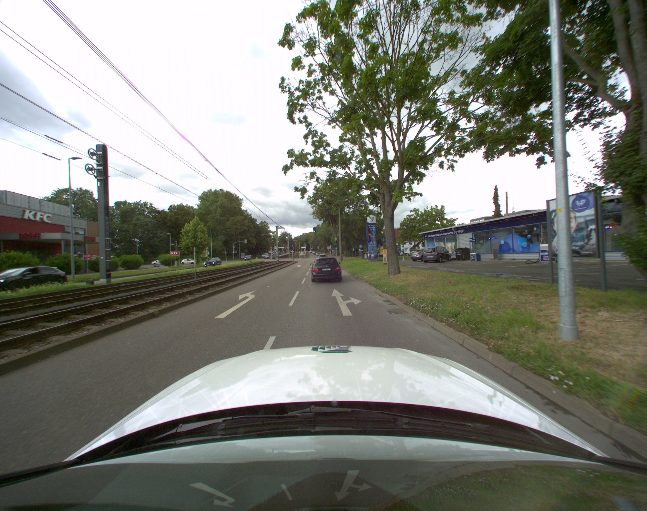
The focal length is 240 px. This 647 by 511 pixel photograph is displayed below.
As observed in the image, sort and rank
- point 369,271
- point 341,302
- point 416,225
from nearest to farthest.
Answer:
1. point 341,302
2. point 369,271
3. point 416,225

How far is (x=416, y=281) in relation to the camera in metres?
10.4

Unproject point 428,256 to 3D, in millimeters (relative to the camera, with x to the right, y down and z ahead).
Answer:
(11032, 290, 26580)

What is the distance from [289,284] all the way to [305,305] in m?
5.50

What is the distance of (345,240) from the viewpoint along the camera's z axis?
48.1 metres

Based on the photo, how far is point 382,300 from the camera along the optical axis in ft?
26.6

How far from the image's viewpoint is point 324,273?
13.0 m

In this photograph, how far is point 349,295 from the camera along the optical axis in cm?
910

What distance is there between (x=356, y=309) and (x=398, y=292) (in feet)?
7.67

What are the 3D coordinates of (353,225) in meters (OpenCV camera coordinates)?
(4.25, -4.80, 40.81)

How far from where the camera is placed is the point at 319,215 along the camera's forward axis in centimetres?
4126

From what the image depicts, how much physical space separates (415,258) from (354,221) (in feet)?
41.0

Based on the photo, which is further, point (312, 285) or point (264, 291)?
point (312, 285)

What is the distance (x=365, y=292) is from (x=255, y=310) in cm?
462

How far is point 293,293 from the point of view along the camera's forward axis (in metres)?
10.0

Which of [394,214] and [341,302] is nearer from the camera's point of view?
[341,302]

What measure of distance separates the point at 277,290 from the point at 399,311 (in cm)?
603

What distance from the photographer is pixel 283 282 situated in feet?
46.4

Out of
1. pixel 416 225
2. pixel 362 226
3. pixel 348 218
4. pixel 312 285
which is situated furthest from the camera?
pixel 416 225

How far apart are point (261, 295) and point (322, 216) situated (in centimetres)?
3381

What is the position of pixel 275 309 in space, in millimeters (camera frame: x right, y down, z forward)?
(-1524, 1591, 7002)

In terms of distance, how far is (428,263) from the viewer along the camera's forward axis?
24.4 meters
